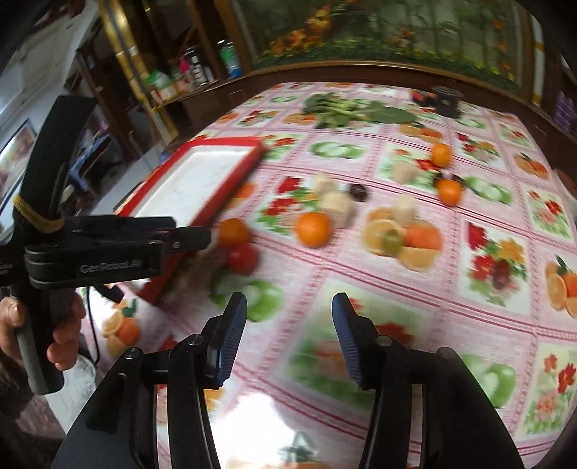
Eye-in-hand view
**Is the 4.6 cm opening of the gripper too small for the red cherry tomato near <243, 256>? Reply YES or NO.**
NO

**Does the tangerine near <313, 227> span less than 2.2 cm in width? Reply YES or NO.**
NO

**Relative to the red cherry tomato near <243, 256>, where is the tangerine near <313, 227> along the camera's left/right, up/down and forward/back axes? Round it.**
right by 6 cm, up by 3 cm and back by 0 cm

